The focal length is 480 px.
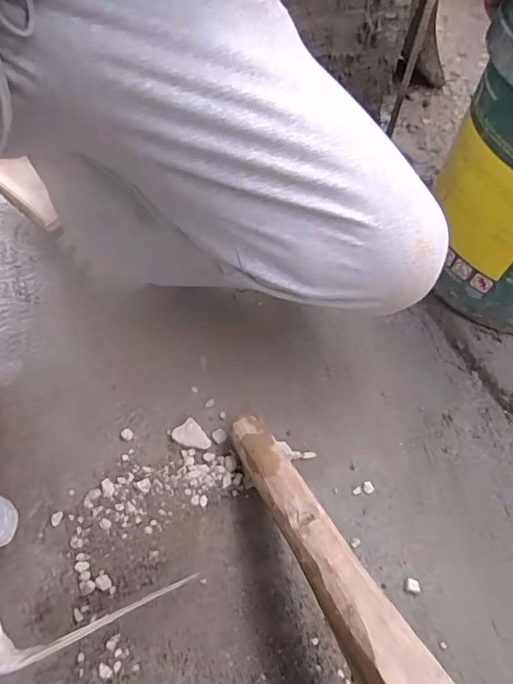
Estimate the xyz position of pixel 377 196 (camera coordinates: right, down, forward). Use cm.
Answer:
(10.4, -12.5, 41.0)

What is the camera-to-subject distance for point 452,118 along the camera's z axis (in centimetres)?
92.7

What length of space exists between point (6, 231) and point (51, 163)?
0.540 feet

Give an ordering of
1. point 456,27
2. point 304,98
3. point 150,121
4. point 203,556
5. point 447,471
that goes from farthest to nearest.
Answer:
point 456,27, point 447,471, point 203,556, point 304,98, point 150,121

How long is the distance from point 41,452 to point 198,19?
0.448 meters

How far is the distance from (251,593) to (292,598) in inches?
1.59

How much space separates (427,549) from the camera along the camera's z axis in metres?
0.510

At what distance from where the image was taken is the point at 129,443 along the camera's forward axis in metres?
0.530

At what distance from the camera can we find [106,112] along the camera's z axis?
1.164 ft

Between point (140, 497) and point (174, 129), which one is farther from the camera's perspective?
point (140, 497)

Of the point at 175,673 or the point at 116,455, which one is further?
the point at 116,455

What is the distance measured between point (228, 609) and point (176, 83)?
1.505ft

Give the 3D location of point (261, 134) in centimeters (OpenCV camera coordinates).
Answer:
(0.4, -16.2, 37.3)

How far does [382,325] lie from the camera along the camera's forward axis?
659 millimetres

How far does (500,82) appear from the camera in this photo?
0.467 m

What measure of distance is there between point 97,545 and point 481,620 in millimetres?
388

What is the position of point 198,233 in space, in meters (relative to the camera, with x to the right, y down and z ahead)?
(-0.055, -0.104, 0.457)

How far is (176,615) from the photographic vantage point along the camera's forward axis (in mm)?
451

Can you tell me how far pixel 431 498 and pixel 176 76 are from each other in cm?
48.8

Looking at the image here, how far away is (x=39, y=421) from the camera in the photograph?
55.2 cm

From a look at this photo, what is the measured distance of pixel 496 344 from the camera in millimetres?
625

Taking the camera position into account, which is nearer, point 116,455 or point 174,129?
point 174,129

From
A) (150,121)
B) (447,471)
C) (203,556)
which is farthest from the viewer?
(447,471)
